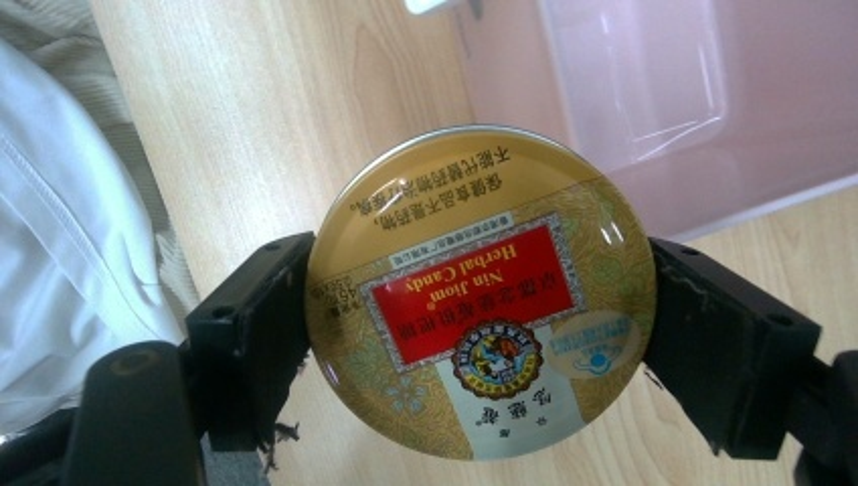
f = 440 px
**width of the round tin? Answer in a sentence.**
My estimate is 65 mm.

